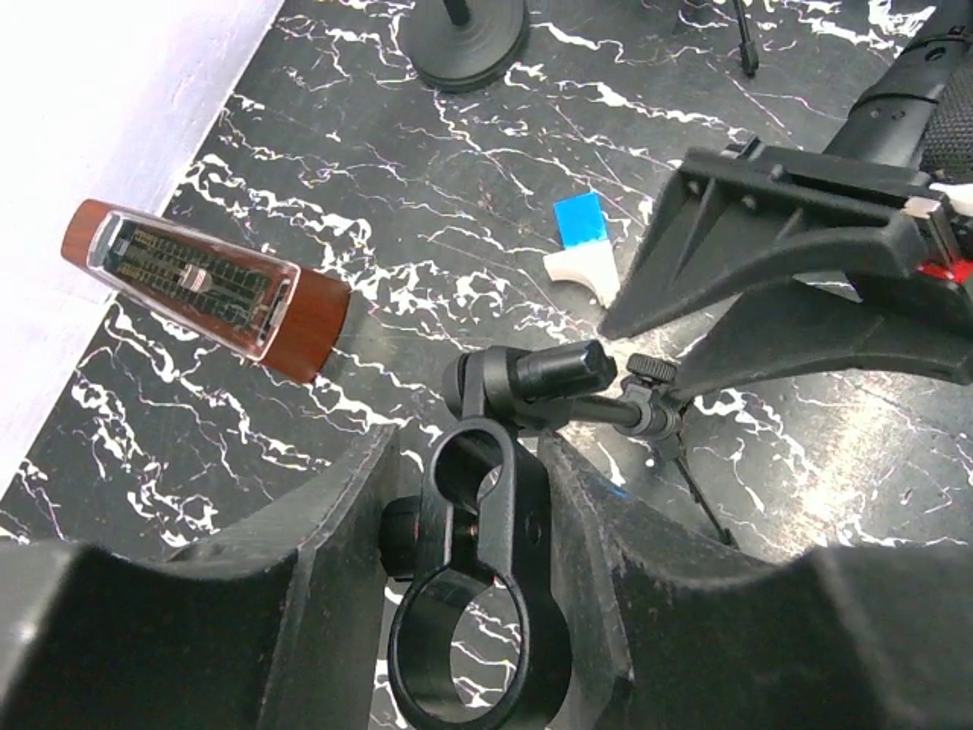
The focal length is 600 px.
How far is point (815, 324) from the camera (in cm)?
26.2
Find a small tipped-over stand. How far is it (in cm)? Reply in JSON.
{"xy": [461, 44], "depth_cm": 49.9}
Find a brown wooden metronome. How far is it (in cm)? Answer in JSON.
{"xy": [275, 311], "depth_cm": 44.6}
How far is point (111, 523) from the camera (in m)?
0.536
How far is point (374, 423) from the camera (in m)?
0.484
